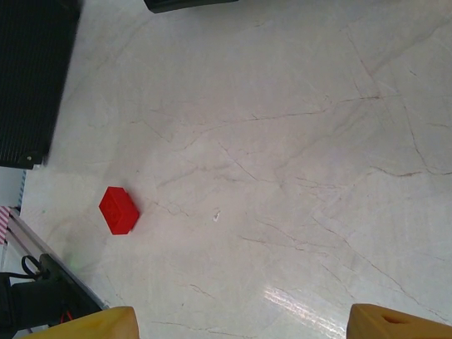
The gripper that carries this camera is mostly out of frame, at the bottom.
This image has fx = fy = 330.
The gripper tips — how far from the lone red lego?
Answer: 0.299 meters
